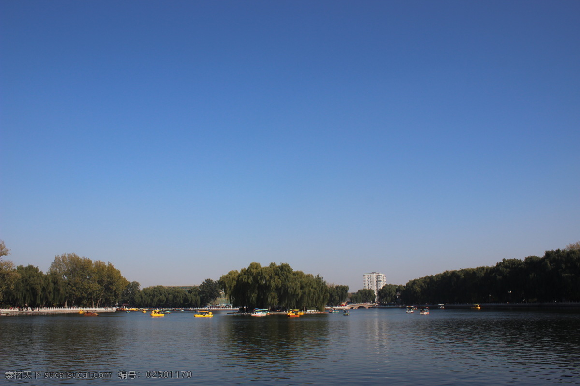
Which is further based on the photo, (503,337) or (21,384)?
(503,337)

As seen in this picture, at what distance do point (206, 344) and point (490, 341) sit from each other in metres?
24.4

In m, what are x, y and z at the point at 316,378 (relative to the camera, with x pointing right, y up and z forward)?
(1.34, -9.27, 22.75)

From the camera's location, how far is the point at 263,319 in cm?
7731

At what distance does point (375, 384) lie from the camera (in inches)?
841

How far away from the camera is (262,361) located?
2839 centimetres

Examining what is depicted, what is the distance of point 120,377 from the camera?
23.2 metres

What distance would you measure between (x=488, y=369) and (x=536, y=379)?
10.6ft

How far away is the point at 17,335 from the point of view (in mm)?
44562

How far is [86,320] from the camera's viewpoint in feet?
262

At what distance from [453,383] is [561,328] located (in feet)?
116

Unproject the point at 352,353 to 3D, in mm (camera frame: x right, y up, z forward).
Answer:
(4398, -11379, 32281)

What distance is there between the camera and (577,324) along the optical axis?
53062 mm

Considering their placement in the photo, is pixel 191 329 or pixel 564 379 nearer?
pixel 564 379

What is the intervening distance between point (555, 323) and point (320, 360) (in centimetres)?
4279

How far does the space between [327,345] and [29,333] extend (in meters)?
31.0

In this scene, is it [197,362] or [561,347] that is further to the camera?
[561,347]

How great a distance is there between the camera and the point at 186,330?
185ft

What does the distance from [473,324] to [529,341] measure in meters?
24.3

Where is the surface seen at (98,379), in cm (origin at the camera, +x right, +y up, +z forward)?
(-946, -924, 2250)

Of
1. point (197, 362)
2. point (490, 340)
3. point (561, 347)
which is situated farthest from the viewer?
point (490, 340)

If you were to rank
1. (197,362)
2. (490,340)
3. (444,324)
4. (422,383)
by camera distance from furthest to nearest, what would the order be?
1. (444,324)
2. (490,340)
3. (197,362)
4. (422,383)

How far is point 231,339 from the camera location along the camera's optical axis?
43031 mm
